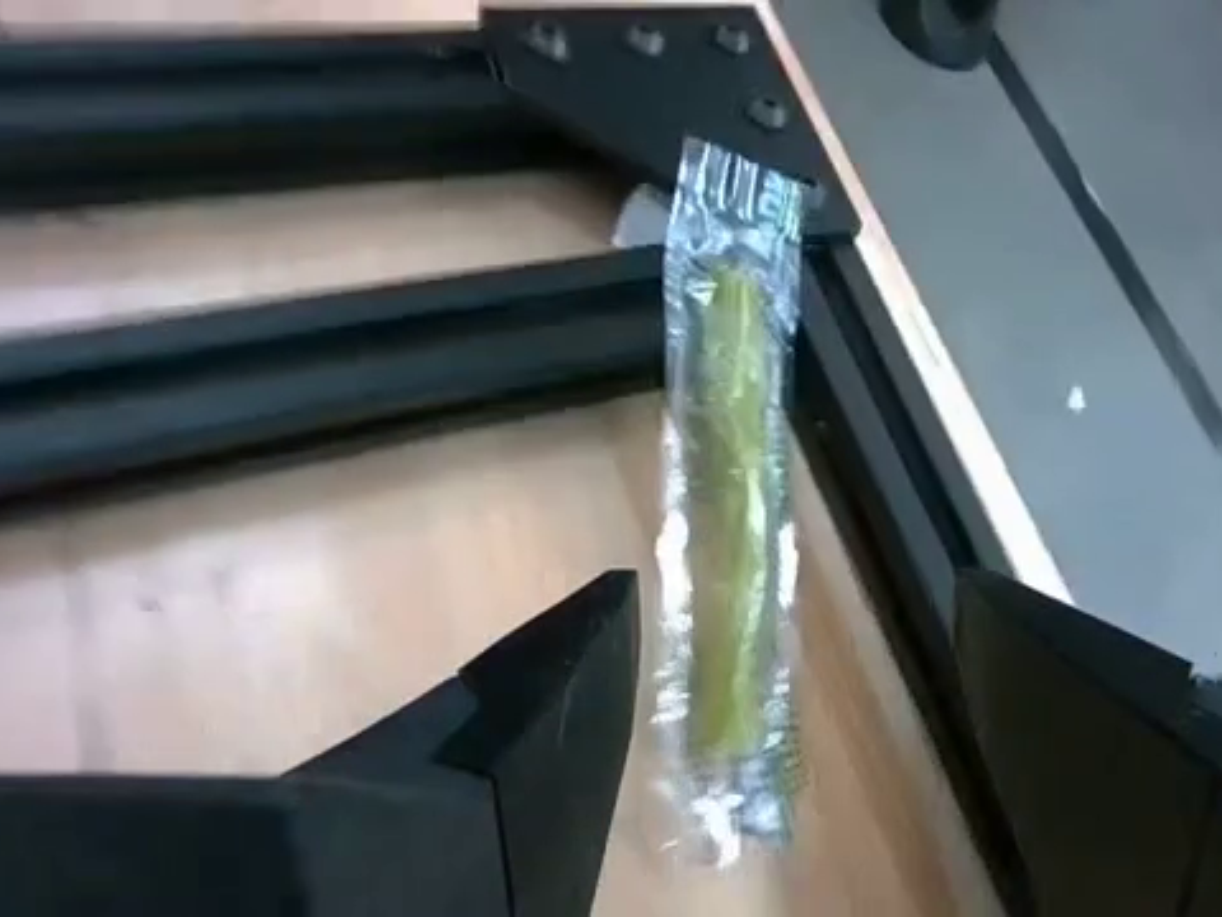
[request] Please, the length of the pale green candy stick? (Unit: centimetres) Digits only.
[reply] 12.5
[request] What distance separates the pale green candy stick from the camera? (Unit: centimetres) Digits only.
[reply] 13.7
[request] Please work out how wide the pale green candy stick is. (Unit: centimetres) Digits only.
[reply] 2.1
